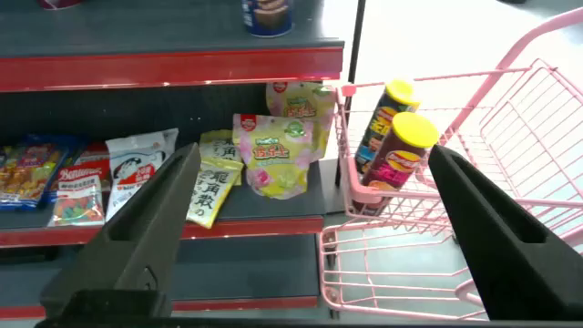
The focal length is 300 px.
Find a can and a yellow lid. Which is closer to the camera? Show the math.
Can: at (268, 21), depth ~ 37.0 cm
Yellow lid: at (415, 131), depth ~ 42.8 cm
Depths: 37.0 < 42.8
Answer: can
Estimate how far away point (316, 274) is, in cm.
99.5
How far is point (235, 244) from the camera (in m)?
1.064
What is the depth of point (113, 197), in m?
0.706
